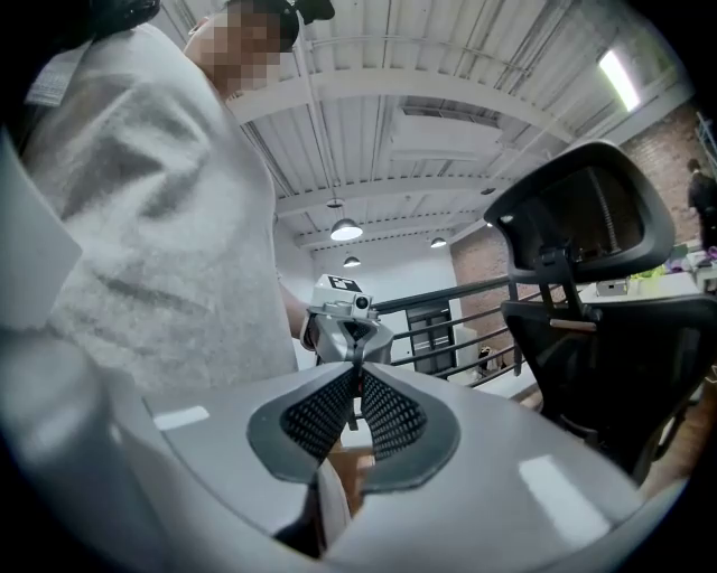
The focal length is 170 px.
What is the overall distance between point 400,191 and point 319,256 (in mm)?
3886

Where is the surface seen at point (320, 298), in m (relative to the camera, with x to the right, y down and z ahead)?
(-0.058, 0.024, 0.249)

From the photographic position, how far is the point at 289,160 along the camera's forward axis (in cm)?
195.4

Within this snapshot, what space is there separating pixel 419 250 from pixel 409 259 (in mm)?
511

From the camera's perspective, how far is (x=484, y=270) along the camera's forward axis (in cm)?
481.8

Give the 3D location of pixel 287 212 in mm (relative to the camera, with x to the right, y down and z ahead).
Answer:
(-1316, -1275, 2810)

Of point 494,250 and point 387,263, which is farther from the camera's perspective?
point 387,263

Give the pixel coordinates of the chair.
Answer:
[593, 313]

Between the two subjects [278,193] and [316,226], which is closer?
[278,193]

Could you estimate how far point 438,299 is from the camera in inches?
38.71

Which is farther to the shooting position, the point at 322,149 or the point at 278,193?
the point at 278,193

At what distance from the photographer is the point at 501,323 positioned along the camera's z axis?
432.9 cm

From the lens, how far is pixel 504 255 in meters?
3.90

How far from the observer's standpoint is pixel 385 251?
590.6 centimetres

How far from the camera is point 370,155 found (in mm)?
2139

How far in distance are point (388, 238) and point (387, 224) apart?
3.884 feet

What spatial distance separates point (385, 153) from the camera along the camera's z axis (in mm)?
2151

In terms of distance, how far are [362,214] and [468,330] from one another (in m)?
5.92
